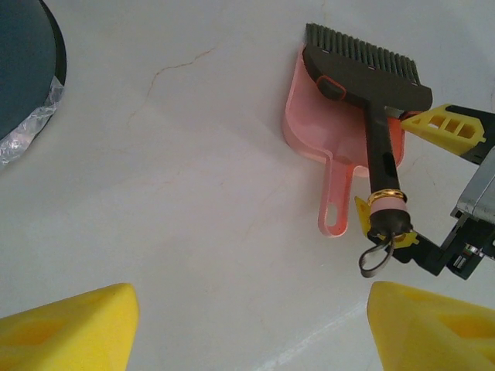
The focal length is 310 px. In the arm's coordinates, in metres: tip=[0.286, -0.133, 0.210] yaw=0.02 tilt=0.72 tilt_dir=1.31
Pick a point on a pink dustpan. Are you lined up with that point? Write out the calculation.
Pink dustpan: pixel (340, 148)
Spot straight below the gripper: (202, 272)
Error right in the picture ≈ 0.145 m
Error up in the picture ≈ 0.128 m
Picture right, in the arm's axes = (cos(yaw), sin(yaw)) = (cos(0.02), sin(0.02)) = (1.000, 0.020)
Picture up, in the arm's axes = (-sin(yaw), cos(yaw)) = (-0.020, 1.000)
Move = error right × picture right + error up × picture up = 0.145 × (1.000, 0.020) + 0.128 × (-0.020, 1.000) = (0.142, 0.131) m
New position = tip + move = (0.286, -0.133) + (0.142, 0.131) = (0.428, -0.002) m
Distance to move = √(0.142² + 0.131²) = 0.193 m
Lined up (within 0.02 m)? 0.193 ≥ 0.02, so no
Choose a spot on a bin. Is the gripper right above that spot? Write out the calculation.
Bin: pixel (24, 69)
Spot straight below the gripper: (202, 272)
Error right in the picture ≈ -0.147 m
Error up in the picture ≈ 0.157 m
Picture right, in the arm's axes = (cos(yaw), sin(yaw)) = (cos(0.02), sin(0.02)) = (1.000, 0.020)
Picture up, in the arm's axes = (-sin(yaw), cos(yaw)) = (-0.020, 1.000)
Move = error right × picture right + error up × picture up = -0.147 × (1.000, 0.020) + 0.157 × (-0.020, 1.000) = (-0.150, 0.154) m
New position = tip + move = (0.286, -0.133) + (-0.150, 0.154) = (0.136, 0.021) m
Distance to move = √((-0.150)² + 0.154²) = 0.215 m
Lined up (within 0.02 m)? 0.215 ≥ 0.02, so no
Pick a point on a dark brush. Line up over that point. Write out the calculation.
Dark brush: pixel (364, 76)
Spot straight below the gripper: (202, 272)
Error right in the picture ≈ 0.161 m
Error up in the picture ≈ 0.197 m
Picture right, in the arm's axes = (cos(yaw), sin(yaw)) = (cos(0.02), sin(0.02)) = (1.000, 0.020)
Picture up, in the arm's axes = (-sin(yaw), cos(yaw)) = (-0.020, 1.000)
Move = error right × picture right + error up × picture up = 0.161 × (1.000, 0.020) + 0.197 × (-0.020, 1.000) = (0.157, 0.200) m
New position = tip + move = (0.286, -0.133) + (0.157, 0.200) = (0.443, 0.067) m
Distance to move = √(0.157² + 0.200²) = 0.254 m
Lined up before the move (within 0.02 m)? 0.254 ≥ 0.02, so no
